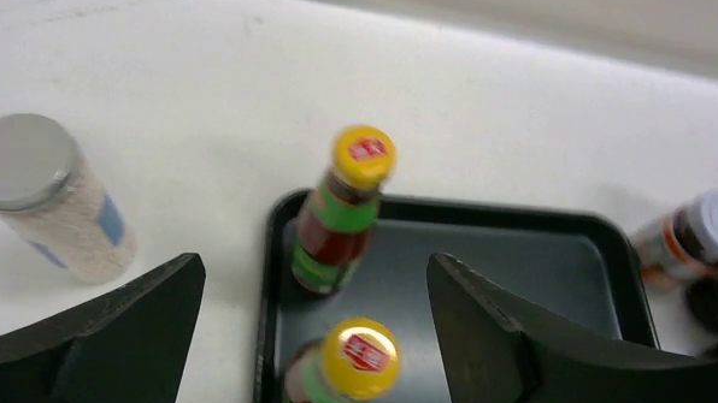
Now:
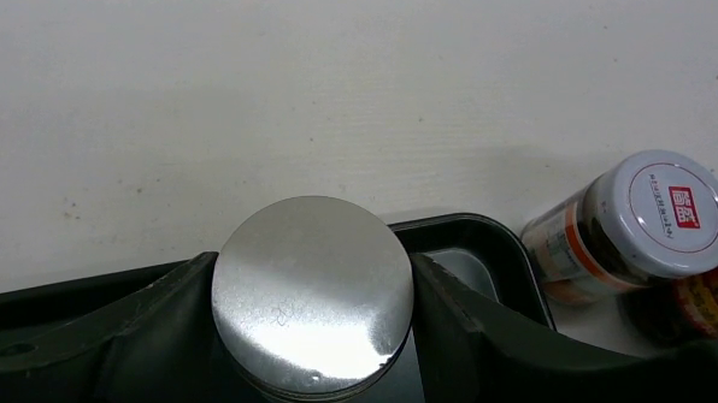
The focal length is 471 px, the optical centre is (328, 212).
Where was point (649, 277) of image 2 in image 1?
[717, 264]
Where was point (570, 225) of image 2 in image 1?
[669, 231]
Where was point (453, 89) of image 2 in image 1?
[589, 145]
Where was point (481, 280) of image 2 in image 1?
[596, 263]
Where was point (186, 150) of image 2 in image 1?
[422, 141]
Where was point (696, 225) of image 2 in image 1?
out of view
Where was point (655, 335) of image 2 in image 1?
[708, 322]
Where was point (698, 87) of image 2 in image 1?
out of view
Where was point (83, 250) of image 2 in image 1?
hidden
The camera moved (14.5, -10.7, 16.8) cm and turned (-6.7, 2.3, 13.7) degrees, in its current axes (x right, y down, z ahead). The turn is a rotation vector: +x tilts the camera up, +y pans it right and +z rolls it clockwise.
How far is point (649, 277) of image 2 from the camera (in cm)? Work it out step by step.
In image 1: (717, 264)
Lens distortion: small
Corrected for the turn = (717, 264) rotated by (6.7, -2.3, -13.7) degrees = (683, 120)
Parallax in y = 120 - 277 = -157 px
Pixels from centre = 120 - 212 = -92 px
Depth = (focal length * move down - pixels from centre * move ahead) / parallax = (471 * (-10.7) - (-92) * 16.8) / (-157) = (-5039.7 - (-1545.6)) / (-157) = -3494.1 / (-157) = 22.3 cm
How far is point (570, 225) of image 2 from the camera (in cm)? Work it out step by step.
In image 1: (669, 231)
Lens distortion: small
Corrected for the turn = (669, 231) rotated by (6.7, -2.3, -13.7) degrees = (633, 99)
Parallax in y = 99 - 225 = -126 px
Pixels from centre = 99 - 212 = -113 px
Depth = (focal length * move down - pixels from centre * move ahead) / parallax = (471 * (-10.7) - (-113) * 16.8) / (-126) = (-5039.7 - (-1898.4)) / (-126) = -3141.3 / (-126) = 24.9 cm
